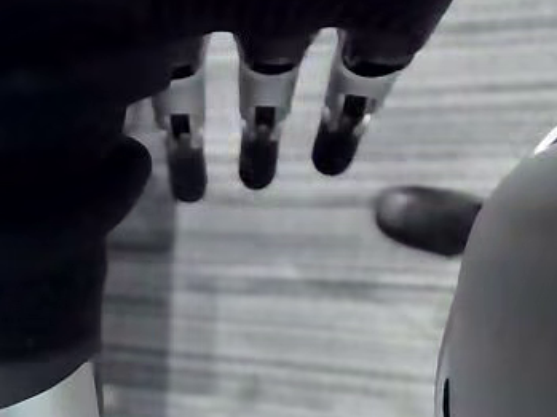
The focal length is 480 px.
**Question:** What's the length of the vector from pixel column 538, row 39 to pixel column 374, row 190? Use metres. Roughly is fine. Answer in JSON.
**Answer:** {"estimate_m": 0.24}

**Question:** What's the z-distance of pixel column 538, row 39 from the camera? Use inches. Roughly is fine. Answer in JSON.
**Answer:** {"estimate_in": 22}

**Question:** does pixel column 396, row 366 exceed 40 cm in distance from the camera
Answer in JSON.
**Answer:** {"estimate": true}

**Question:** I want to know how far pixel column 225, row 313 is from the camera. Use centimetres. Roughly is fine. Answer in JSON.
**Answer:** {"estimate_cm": 61}

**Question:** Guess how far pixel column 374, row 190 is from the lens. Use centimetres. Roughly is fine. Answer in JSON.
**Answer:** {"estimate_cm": 59}

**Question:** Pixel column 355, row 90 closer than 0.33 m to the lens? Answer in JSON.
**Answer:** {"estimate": true}

